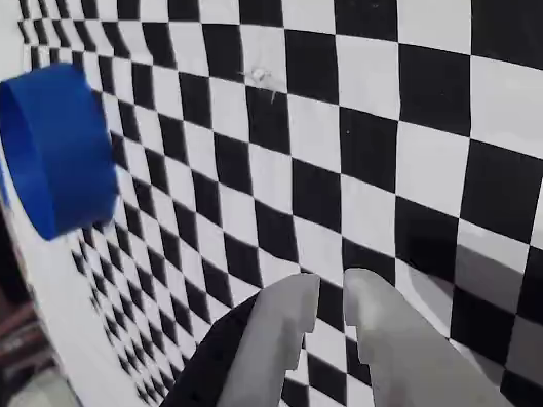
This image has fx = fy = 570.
Of the two, the point at column 133, row 387 and the point at column 196, row 167, the one nearest the camera is the point at column 196, row 167.
Of the point at column 531, row 103 and the point at column 361, row 164, the camera is closer to the point at column 531, row 103.
From where the picture was taken, the point at column 318, row 254 is about 17.9 centimeters away.
